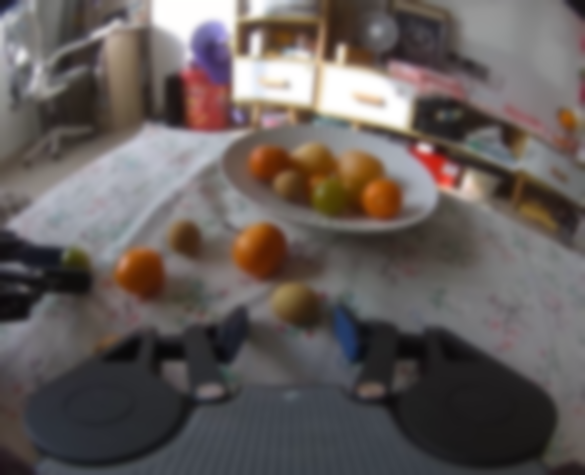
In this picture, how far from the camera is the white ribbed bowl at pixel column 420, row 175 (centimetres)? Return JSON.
{"answer_cm": 24.9}
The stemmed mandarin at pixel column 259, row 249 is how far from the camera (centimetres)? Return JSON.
{"answer_cm": 16.9}
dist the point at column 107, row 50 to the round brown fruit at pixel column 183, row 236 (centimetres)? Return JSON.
{"answer_cm": 173.9}
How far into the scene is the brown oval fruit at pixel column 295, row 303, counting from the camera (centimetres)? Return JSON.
{"answer_cm": 14.9}
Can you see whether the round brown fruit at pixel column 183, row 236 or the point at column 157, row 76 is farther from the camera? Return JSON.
{"answer": "point at column 157, row 76"}
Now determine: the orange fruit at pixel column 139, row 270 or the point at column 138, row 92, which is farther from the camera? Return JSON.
{"answer": "point at column 138, row 92"}
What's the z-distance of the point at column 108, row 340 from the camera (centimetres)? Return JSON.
{"answer_cm": 11.3}
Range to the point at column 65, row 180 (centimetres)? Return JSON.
{"answer_cm": 27.3}
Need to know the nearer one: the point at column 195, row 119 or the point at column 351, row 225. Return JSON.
{"answer": "point at column 351, row 225"}
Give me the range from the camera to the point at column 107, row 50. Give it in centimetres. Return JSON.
{"answer_cm": 99.9}
